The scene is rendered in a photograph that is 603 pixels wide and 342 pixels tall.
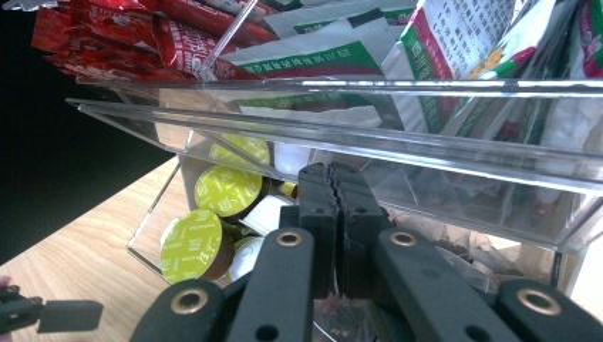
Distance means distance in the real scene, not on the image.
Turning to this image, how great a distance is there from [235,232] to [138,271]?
0.568 feet

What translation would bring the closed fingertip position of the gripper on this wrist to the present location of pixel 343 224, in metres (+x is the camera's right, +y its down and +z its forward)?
(0.002, 0.008, -0.031)

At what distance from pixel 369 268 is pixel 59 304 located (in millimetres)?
284

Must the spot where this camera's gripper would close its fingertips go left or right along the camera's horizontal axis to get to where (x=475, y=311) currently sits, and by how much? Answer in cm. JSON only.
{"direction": "right", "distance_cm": 1.9}

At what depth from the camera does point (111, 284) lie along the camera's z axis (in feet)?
1.064

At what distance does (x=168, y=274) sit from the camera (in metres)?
0.205

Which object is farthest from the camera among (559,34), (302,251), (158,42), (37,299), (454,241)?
(37,299)

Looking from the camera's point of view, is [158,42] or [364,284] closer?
[364,284]

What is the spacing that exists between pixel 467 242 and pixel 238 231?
6.12 inches

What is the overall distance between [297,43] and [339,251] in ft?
0.244

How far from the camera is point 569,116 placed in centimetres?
8.1

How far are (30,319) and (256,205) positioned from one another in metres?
0.201

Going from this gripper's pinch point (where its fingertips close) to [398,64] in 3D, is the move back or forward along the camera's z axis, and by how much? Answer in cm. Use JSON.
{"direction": "back", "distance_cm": 2.2}

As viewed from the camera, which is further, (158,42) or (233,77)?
(233,77)

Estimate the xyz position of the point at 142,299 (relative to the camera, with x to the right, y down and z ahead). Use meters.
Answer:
(-0.153, 0.125, 0.297)

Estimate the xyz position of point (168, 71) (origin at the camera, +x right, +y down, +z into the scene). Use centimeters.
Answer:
(-5.4, -4.0, 12.6)

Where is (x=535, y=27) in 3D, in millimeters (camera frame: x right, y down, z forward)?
(61, -37, 80)

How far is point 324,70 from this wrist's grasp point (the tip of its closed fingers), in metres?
0.046

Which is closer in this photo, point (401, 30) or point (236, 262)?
point (401, 30)

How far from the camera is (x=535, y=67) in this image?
9.2cm

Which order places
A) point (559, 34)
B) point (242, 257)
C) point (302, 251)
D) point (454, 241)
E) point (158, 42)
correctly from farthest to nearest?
1. point (242, 257)
2. point (454, 241)
3. point (158, 42)
4. point (559, 34)
5. point (302, 251)

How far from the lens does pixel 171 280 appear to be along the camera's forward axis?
0.202 meters

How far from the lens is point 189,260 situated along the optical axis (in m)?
0.202

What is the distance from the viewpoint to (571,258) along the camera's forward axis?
3.74 inches

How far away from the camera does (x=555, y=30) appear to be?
89 mm

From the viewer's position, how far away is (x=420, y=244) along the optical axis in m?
0.068

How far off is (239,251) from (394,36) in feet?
0.570
